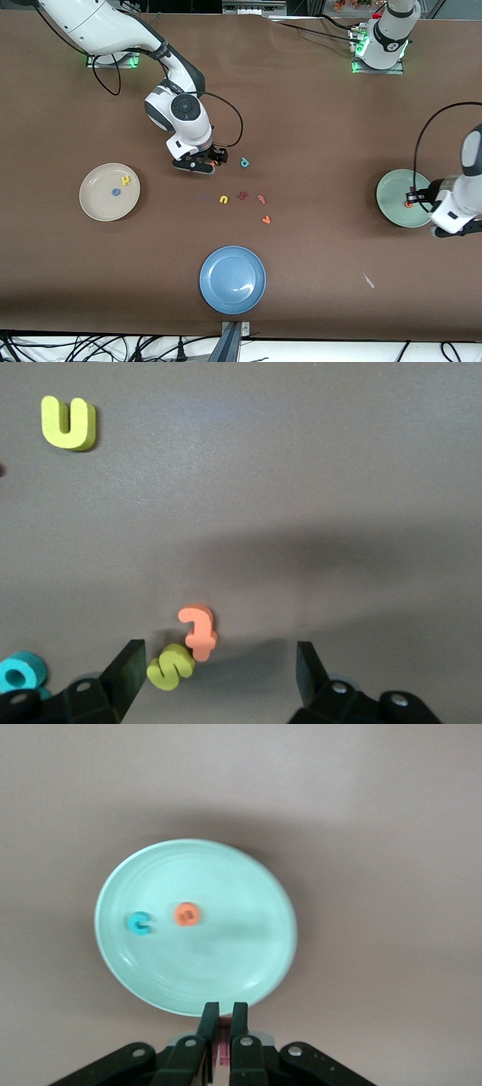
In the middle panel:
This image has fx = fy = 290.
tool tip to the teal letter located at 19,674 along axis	0.2 inches
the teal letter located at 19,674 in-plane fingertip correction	Left by 4.7 inches, then down by 0.7 inches
